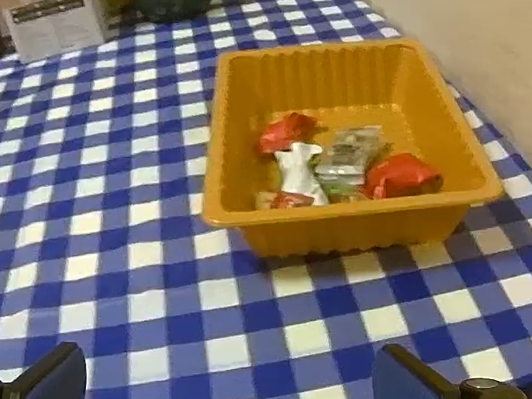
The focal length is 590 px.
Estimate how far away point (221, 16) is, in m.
0.86
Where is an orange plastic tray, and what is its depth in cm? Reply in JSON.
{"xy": [386, 84], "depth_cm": 59.9}
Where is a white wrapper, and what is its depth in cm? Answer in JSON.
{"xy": [294, 162], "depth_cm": 50.5}
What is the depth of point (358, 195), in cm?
47.6
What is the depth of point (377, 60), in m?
0.59
